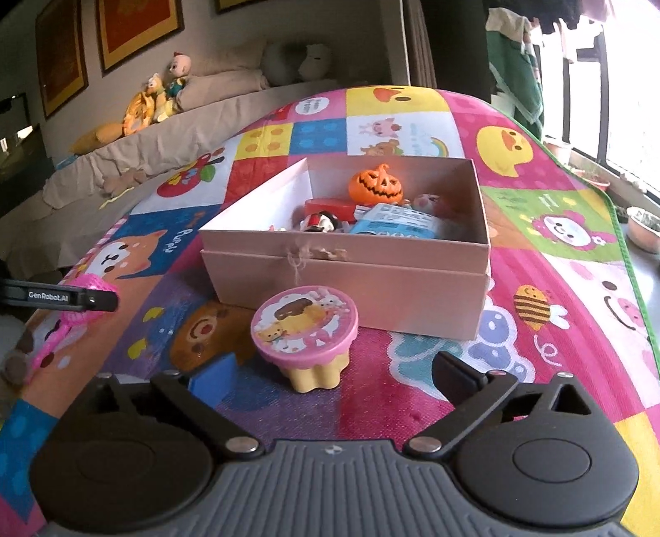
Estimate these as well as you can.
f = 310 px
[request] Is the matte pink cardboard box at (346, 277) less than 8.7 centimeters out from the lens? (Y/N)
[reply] N
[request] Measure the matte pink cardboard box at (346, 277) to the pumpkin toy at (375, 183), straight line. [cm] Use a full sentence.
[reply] The vector from the matte pink cardboard box at (346, 277) to the pumpkin toy at (375, 183) has a length of 15.8 centimeters.
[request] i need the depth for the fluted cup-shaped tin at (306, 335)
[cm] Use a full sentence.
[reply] The range from the camera to the fluted cup-shaped tin at (306, 335) is 14.4 centimeters.
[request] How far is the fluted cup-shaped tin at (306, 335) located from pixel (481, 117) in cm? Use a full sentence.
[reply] The direct distance between the fluted cup-shaped tin at (306, 335) and pixel (481, 117) works out to 55.6 centimeters.
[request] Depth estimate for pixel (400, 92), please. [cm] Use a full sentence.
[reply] The z-distance from the camera to pixel (400, 92) is 55.6 centimeters.
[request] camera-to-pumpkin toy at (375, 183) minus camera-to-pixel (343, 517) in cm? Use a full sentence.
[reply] Relative to the camera, the pumpkin toy at (375, 183) is deeper than pixel (343, 517) by 27.0 centimeters.
